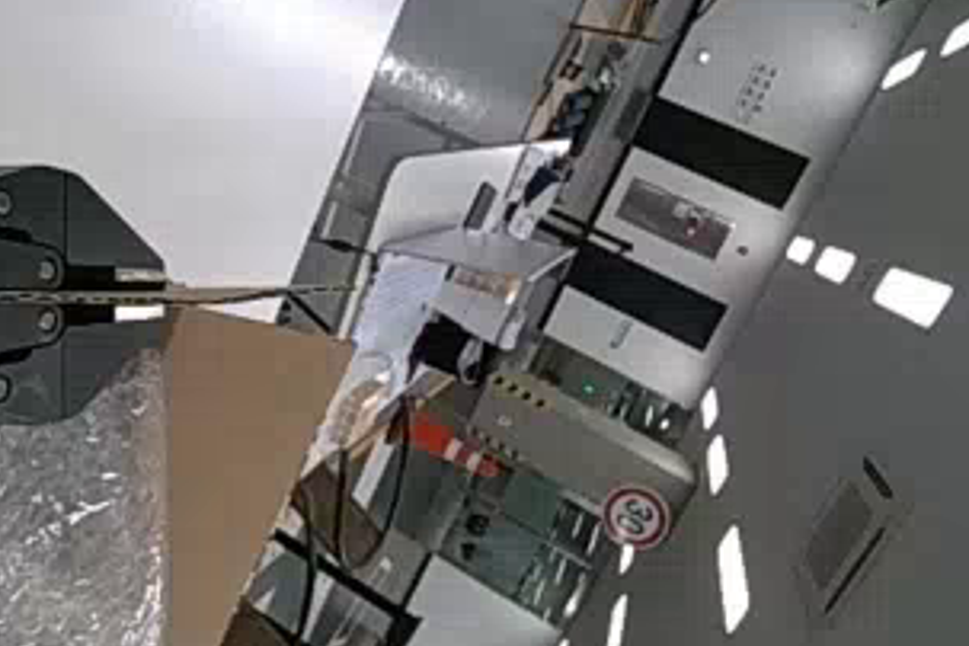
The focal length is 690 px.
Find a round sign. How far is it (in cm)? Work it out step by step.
Position in the image: (638, 513)
Edge pixels: (602, 518), (669, 518)
Apparent size = 669 - 602 = 67 px
Real size: about 45.4 cm
Distance from the camera = focal length * real size / apparent size = 690 * 45.4 / 67 = 467.6 cm
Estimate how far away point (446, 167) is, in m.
1.154
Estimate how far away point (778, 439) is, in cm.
584.8
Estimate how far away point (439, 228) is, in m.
1.290
